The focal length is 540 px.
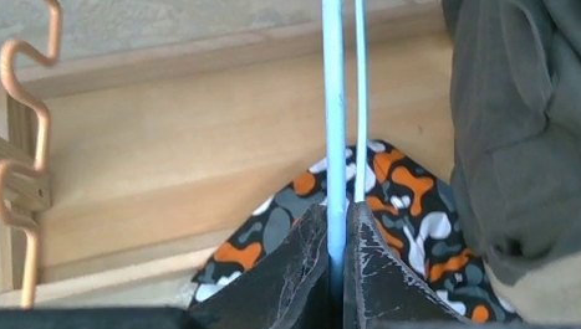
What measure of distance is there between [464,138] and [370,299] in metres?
0.378

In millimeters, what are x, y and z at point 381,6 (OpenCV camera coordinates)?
(116, -202, 662)

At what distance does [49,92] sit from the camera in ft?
2.025

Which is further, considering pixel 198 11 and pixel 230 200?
pixel 198 11

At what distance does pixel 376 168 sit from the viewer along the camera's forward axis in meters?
0.549

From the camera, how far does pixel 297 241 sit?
0.111 metres

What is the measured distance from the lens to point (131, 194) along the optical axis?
1.953ft

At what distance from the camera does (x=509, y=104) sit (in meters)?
0.343

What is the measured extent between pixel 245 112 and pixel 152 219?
151 mm

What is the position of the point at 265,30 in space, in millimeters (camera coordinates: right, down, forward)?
(-26, -149, 594)

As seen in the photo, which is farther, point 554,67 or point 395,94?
point 395,94

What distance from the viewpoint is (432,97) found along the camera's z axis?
618 mm

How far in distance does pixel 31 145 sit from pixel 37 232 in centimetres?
9.4

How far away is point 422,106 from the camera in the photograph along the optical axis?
2.016ft

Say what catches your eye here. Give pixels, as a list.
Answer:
- pale blue wire hanger (332,8)

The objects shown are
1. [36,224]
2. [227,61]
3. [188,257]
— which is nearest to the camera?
[188,257]

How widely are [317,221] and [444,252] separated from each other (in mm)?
442

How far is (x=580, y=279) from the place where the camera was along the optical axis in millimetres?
556
